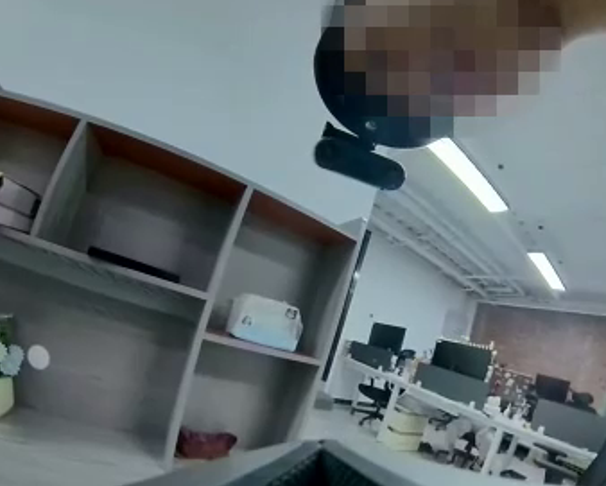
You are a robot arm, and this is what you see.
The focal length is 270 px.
<question>how much further is the surface at 275,65 than the surface at 144,199 from the cam
Use cm.</question>
<answer>approximately 15.6 cm</answer>
<question>What's the distance from my viewpoint to the surface at 472,167 in cm?</question>
<answer>approximately 172.9 cm</answer>
<question>Okay, how far behind the surface at 112,454 does the surface at 551,178 sit in cm?</question>
<answer>approximately 157.1 cm</answer>
<question>distance camera the surface at 104,334
Use cm.</question>
<answer>approximately 43.0 cm</answer>
<question>distance camera the surface at 137,476
Use cm.</question>
<answer>approximately 29.3 cm</answer>
<question>Length of the straight line joining the surface at 275,65 and the surface at 137,476 in cm?</question>
<answer>approximately 90.6 cm</answer>
